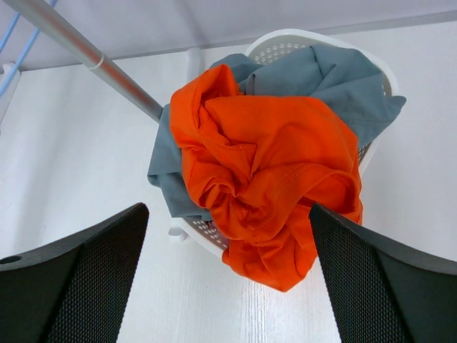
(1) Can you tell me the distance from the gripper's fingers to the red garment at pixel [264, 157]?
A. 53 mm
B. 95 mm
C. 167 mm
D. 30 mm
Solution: C. 167 mm
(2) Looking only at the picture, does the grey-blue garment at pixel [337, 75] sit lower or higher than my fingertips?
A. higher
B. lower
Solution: A. higher
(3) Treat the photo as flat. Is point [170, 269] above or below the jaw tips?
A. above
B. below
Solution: B. below
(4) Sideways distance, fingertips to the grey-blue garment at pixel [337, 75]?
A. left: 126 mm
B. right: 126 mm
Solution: B. right: 126 mm
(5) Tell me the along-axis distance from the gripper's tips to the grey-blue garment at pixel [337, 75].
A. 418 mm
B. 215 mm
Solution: B. 215 mm
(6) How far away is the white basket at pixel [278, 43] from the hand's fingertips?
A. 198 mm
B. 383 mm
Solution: B. 383 mm
